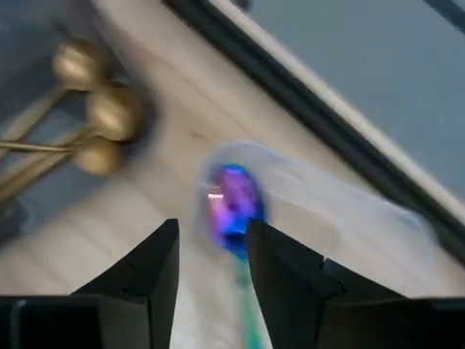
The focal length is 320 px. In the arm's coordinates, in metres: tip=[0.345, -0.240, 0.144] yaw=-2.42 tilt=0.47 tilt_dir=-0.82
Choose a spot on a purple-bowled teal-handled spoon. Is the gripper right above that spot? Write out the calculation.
Purple-bowled teal-handled spoon: pixel (235, 206)
Spot straight below the gripper: (202, 218)
Gap right in the picture ≈ 0.021 m
Gap up in the picture ≈ 0.009 m
Picture right, in the arm's axes = (cos(yaw), sin(yaw)) = (cos(-2.42), sin(-2.42)) = (-0.751, -0.661)
Picture up, in the arm's axes = (-sin(yaw), cos(yaw)) = (0.661, -0.751)
Move = gap right × picture right + gap up × picture up = 0.021 × (-0.751, -0.661) + 0.009 × (0.661, -0.751) = (-0.010, -0.021) m
Target = tip + move = (0.345, -0.240) + (-0.010, -0.021) = (0.335, -0.261) m
Length of the move = √((-0.010)² + (-0.021)²) = 0.023 m
Lined up (within 0.02 m)? 0.023 ≥ 0.02, so no
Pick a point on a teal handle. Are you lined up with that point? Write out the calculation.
Teal handle: pixel (253, 333)
Spot straight below the gripper: (202, 218)
Gap right in the picture ≈ 0.040 m
Gap up in the picture ≈ -0.090 m
Picture right, in the arm's axes = (cos(yaw), sin(yaw)) = (cos(-2.42), sin(-2.42)) = (-0.751, -0.661)
Picture up, in the arm's axes = (-sin(yaw), cos(yaw)) = (0.661, -0.751)
Move = gap right × picture right + gap up × picture up = 0.040 × (-0.751, -0.661) + (-0.090) × (0.661, -0.751) = (-0.090, 0.041) m
Target = tip + move = (0.345, -0.240) + (-0.090, 0.041) = (0.255, -0.199) m
Length of the move = √((-0.090)² + 0.041²) = 0.099 m
Lined up (within 0.02 m)? 0.099 ≥ 0.02, so no
